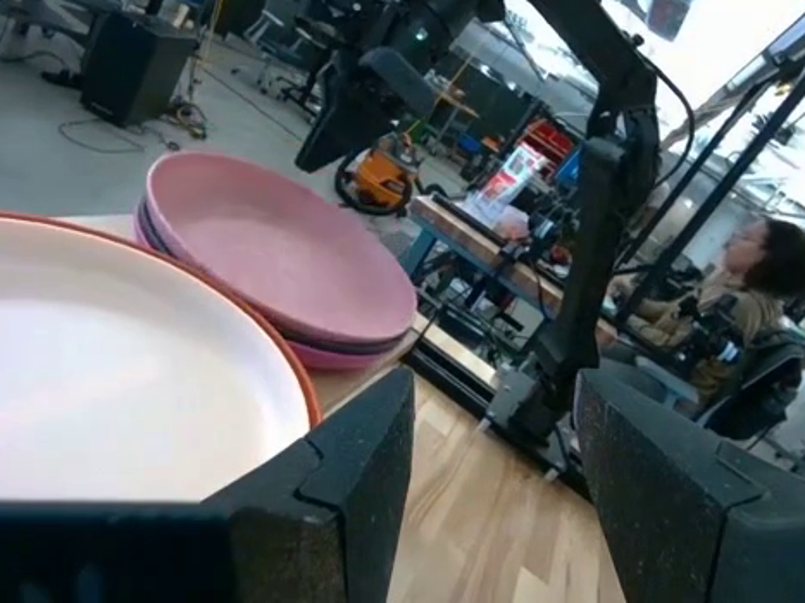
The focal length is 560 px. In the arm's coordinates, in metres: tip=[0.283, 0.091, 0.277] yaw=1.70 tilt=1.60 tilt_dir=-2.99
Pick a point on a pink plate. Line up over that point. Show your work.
Pink plate: at (243, 223)
Where the gripper would land: below the image
Offset right in the image ≈ -0.133 m
Offset up in the image ≈ 0.324 m
Image right, in the arm's axes = (cos(yaw), sin(yaw)) = (cos(1.70), sin(1.70)) = (-0.129, 0.992)
Image up, in the arm's axes = (-sin(yaw), cos(yaw)) = (-0.992, -0.129)
Move = offset right · image right + offset up · image up = -0.133 · (-0.129, 0.992) + 0.324 · (-0.992, -0.129) = (-0.304, -0.174) m
Target = tip + move = (0.283, 0.091) + (-0.304, -0.174) = (-0.021, -0.083) m
Length of the move = √((-0.304)² + (-0.174)²) = 0.350 m
Lined up already (within 0.02 m)? 0.350 ≥ 0.02, so no
